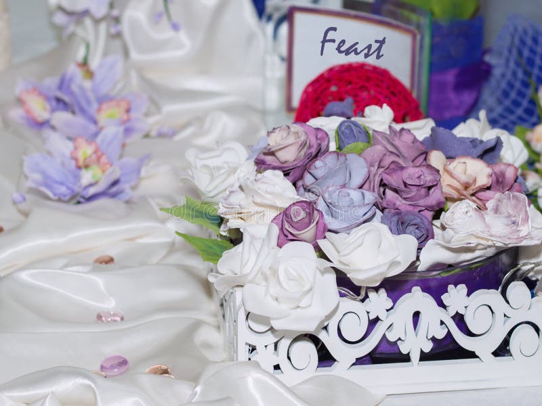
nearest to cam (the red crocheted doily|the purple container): purple container
